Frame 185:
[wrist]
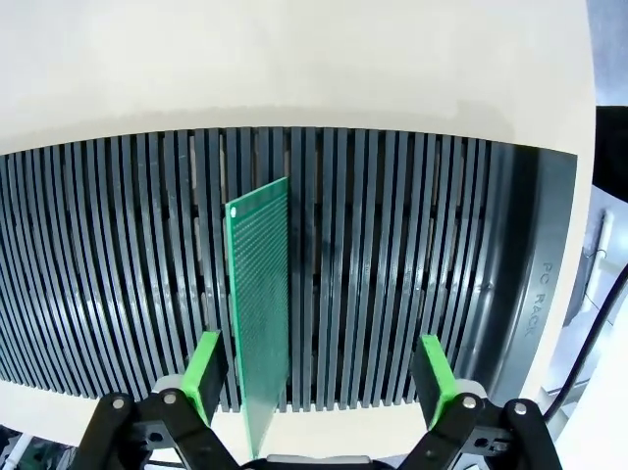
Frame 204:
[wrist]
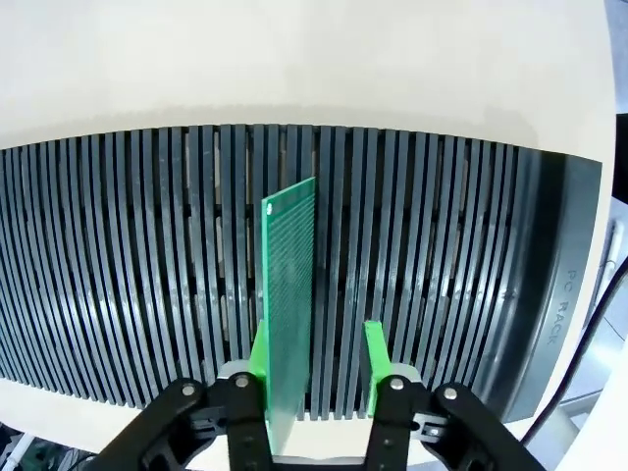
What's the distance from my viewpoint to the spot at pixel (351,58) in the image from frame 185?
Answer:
17.5 centimeters.
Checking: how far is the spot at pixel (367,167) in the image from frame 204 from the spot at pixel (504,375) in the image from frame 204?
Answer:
16.1 centimeters.
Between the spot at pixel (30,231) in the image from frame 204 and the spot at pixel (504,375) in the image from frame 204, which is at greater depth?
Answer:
The spot at pixel (504,375) in the image from frame 204.
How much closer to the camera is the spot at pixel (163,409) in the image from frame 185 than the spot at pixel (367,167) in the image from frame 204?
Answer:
7.8 centimeters.
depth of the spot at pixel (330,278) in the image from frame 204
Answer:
18.2 centimeters.
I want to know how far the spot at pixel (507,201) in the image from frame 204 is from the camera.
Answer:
17.3 centimeters.
